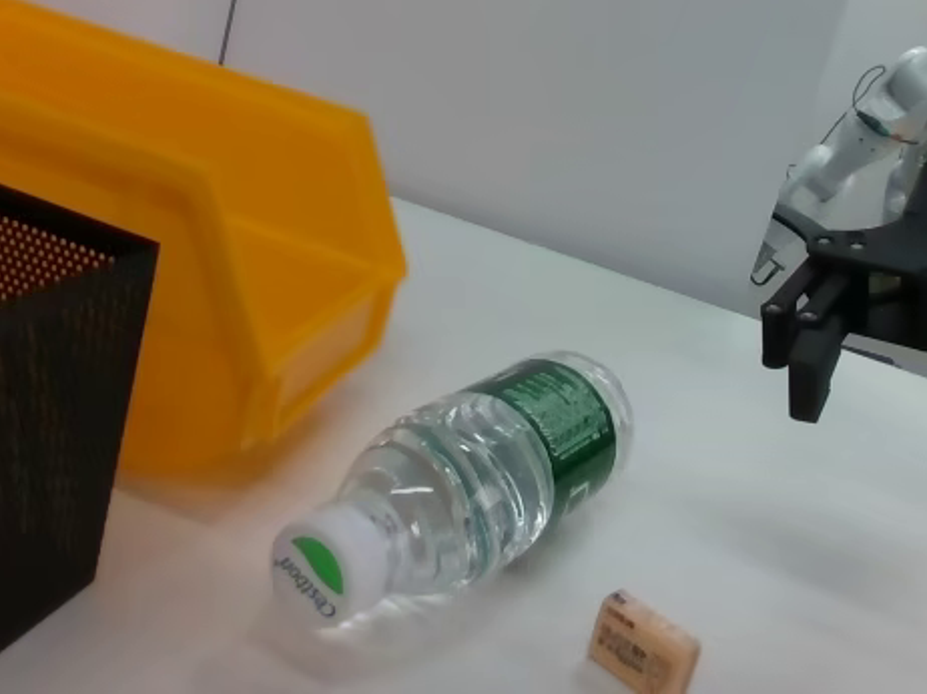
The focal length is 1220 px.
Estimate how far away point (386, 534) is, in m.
0.36
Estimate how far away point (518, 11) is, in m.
0.81
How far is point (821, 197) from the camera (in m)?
1.86
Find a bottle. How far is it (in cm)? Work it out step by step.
Position in the image: (472, 502)
Edges: (399, 420), (496, 575)
Size in the image = sqrt((496 - 399)^2 + (575 - 420)^2) = 183 px
Real size ≈ 6.1 cm
Depth = focal length * real size / size in the image = 1220 * 6.1 / 183 = 40.7 cm
